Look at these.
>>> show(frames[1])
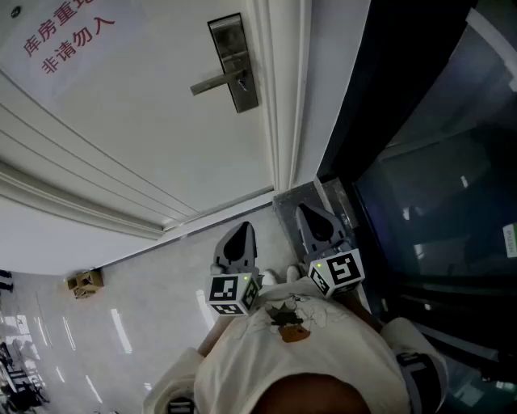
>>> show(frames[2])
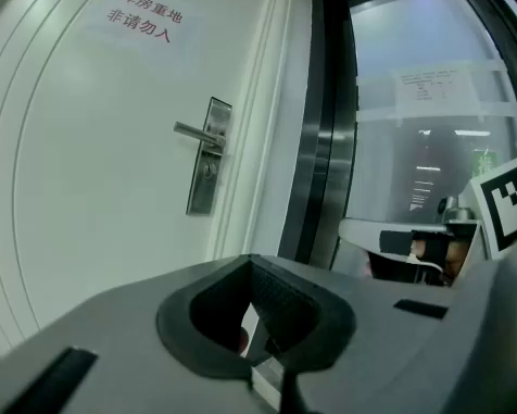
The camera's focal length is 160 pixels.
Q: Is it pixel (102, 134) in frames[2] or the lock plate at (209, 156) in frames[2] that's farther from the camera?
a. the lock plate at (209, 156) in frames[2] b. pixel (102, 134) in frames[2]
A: a.
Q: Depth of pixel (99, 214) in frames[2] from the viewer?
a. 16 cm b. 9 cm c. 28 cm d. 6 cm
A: c.
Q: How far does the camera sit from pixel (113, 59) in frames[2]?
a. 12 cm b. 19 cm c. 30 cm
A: b.
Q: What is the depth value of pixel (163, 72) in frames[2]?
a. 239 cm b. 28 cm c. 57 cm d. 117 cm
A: b.
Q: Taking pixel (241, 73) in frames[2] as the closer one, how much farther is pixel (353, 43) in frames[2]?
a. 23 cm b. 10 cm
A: b.
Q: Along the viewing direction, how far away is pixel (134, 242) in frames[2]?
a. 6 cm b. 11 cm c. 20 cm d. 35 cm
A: d.
